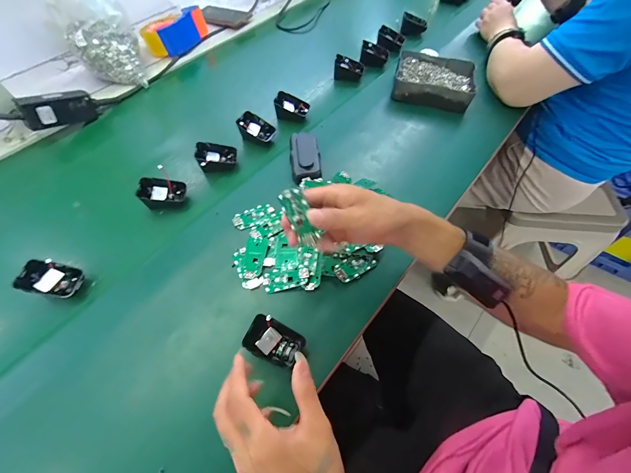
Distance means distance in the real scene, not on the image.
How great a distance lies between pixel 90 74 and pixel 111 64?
0.080 m

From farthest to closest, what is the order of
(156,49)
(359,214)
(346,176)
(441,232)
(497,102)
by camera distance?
(156,49) > (497,102) > (346,176) > (441,232) > (359,214)

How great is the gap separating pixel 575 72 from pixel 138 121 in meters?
0.884

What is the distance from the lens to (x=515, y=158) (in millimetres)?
703

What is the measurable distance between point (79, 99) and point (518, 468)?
0.929m

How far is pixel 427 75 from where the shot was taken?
630mm

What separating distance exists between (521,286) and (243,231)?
367 mm

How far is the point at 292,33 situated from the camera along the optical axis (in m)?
0.825

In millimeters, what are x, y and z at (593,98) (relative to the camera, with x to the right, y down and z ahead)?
(532, -264, 556)

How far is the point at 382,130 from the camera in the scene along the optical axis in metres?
0.585

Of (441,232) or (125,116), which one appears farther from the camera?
(125,116)

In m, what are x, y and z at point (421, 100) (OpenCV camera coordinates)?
(0.222, -0.285, 0.610)

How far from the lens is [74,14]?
0.612 metres

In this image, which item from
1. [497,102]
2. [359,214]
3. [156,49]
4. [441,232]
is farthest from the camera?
[156,49]

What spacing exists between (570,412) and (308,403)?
0.758 metres

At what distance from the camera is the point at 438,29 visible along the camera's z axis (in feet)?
3.042

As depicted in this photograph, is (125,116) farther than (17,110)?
Yes

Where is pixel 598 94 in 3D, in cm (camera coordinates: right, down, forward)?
(53.1, -26.7, 54.4)

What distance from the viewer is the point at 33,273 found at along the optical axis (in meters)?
0.383

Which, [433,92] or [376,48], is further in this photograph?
[376,48]

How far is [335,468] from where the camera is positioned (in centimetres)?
24.1

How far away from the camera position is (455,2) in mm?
849

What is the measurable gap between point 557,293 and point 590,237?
26.44 inches
